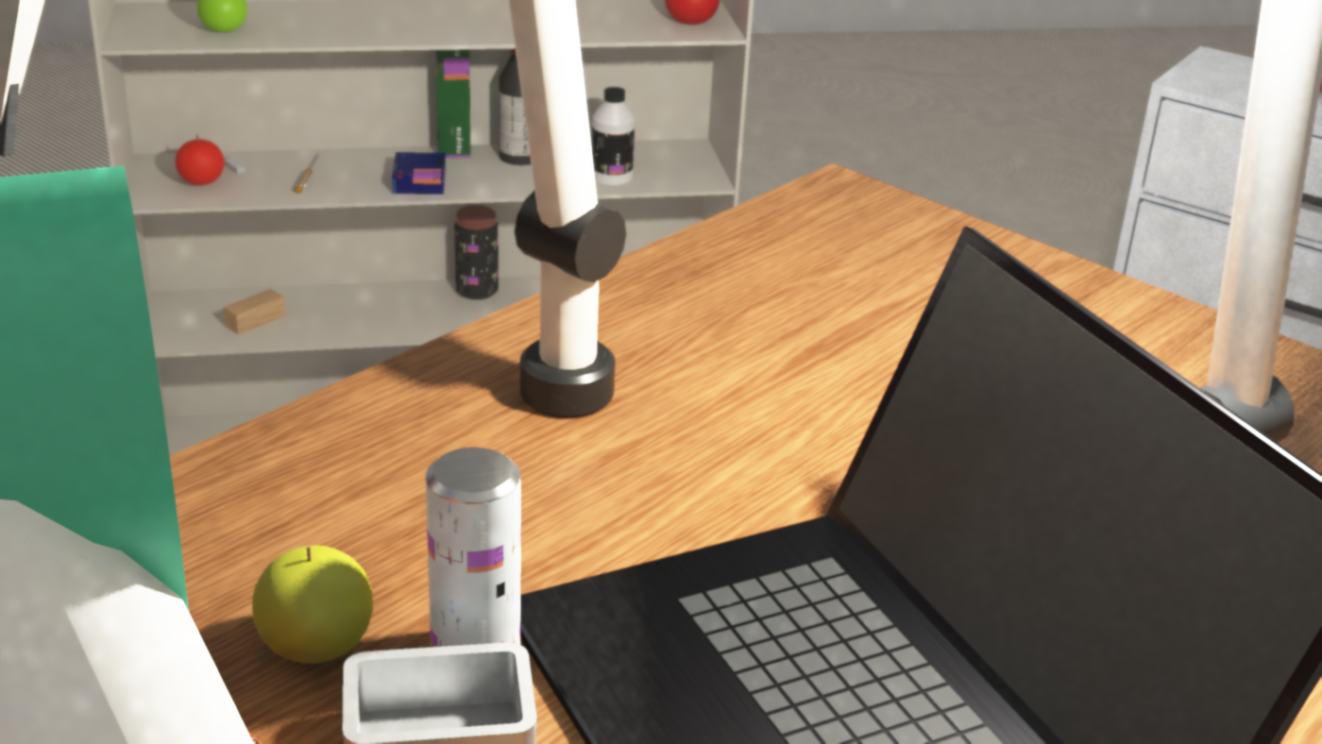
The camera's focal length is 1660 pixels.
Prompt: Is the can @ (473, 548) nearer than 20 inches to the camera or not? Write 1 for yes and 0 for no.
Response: 0

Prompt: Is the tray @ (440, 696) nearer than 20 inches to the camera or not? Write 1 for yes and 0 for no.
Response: 0

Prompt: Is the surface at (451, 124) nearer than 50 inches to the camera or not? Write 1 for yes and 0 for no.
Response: 0

